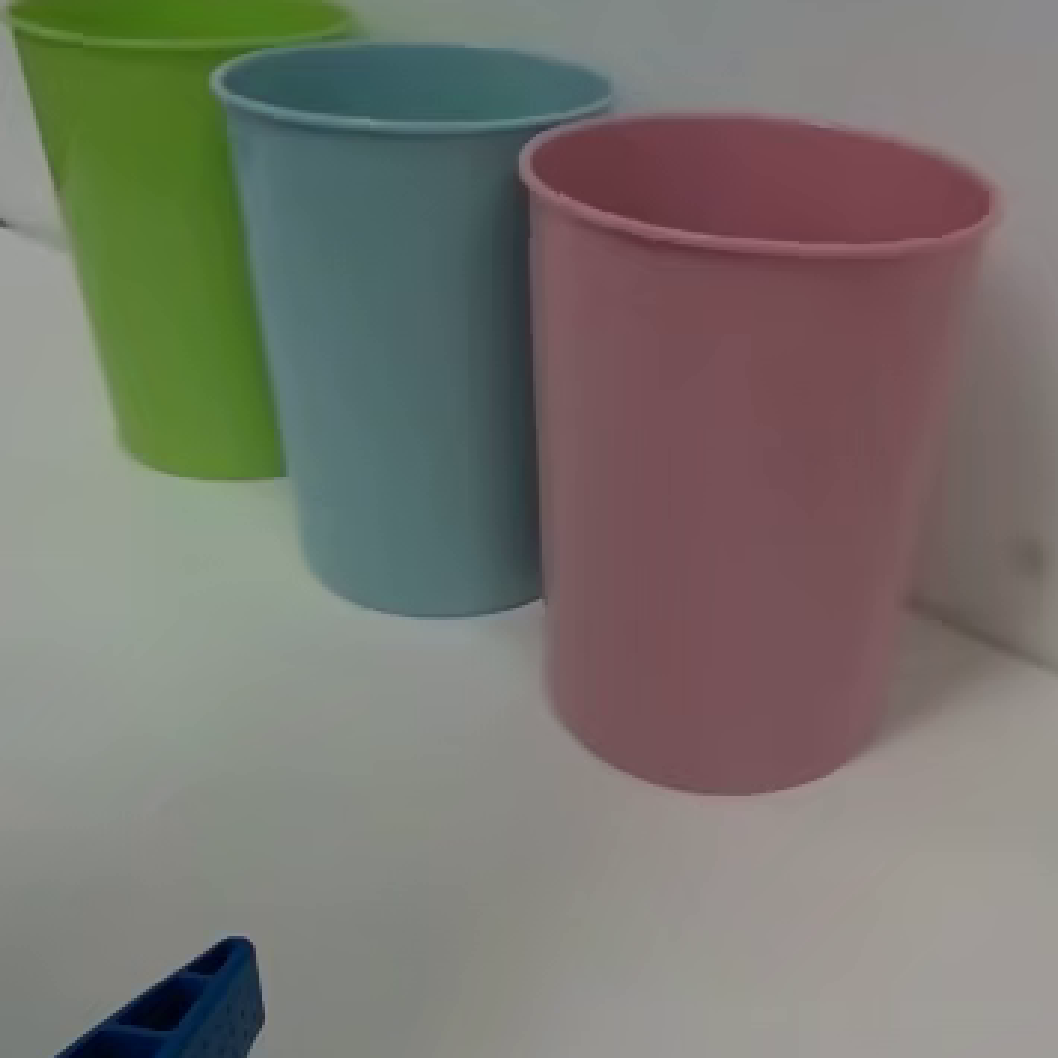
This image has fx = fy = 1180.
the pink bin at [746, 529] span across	144 millimetres
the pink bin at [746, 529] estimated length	266 millimetres
